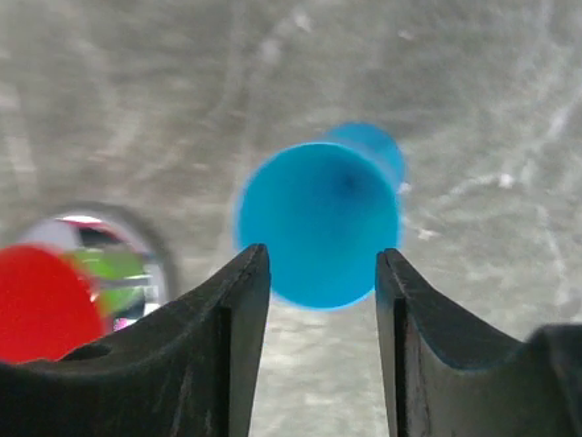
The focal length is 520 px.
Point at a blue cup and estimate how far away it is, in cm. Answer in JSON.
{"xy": [289, 201], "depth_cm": 28.0}
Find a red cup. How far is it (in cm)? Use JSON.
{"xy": [13, 304], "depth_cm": 21.9}
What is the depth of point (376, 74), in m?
0.390
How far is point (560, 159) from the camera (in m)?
0.387
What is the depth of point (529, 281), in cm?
41.1
